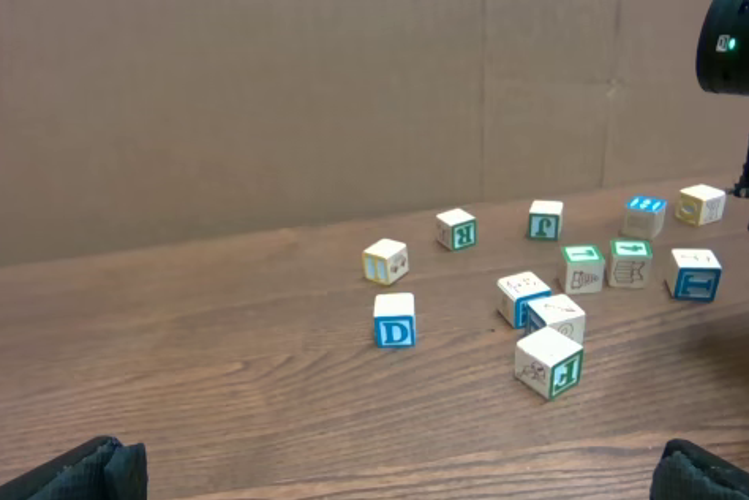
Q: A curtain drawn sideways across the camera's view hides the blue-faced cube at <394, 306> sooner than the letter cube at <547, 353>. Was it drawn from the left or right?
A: Left
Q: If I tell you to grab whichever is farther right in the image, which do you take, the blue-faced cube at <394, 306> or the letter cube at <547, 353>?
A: The letter cube
